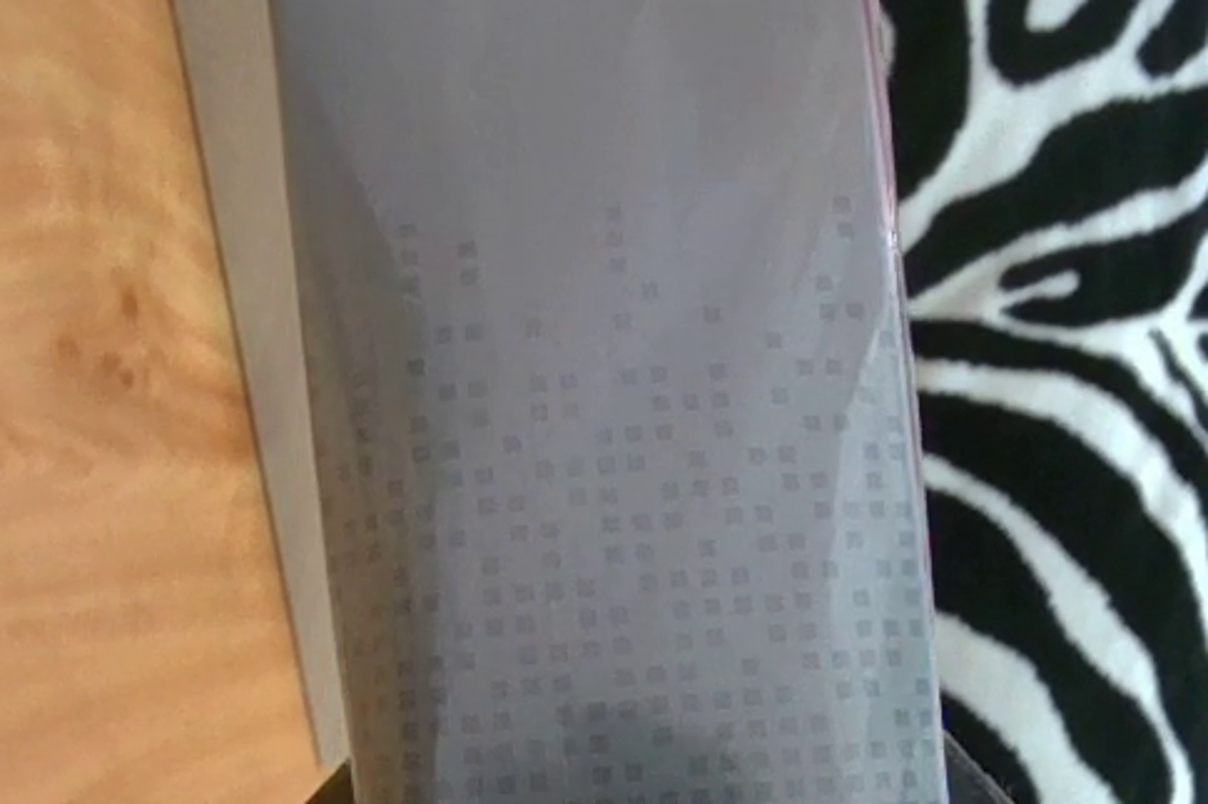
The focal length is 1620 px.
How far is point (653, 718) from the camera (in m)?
0.102
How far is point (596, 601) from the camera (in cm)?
10.2
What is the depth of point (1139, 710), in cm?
78.6
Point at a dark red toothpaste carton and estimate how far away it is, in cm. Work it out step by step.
Pixel: (601, 307)
Opposite edges: (309, 429), (909, 377)
Span in pixels = sqrt((909 - 309)^2 + (429 - 377)^2) = 602 px
Physical span: about 3.9 cm
Depth = focal length * physical span / span in pixels = 1620 * 3.9 / 602 = 10.5 cm
